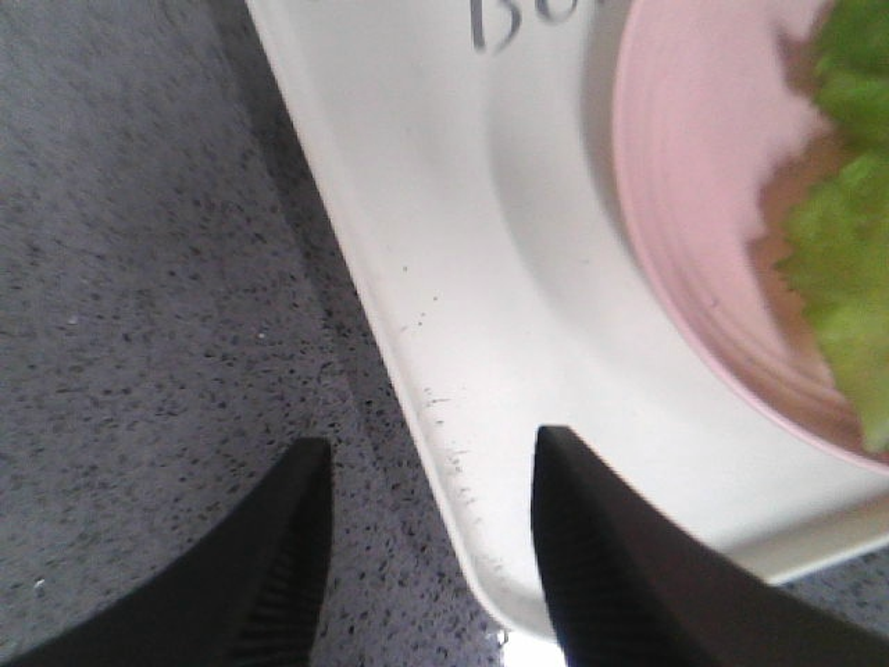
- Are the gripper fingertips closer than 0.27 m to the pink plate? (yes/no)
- Yes
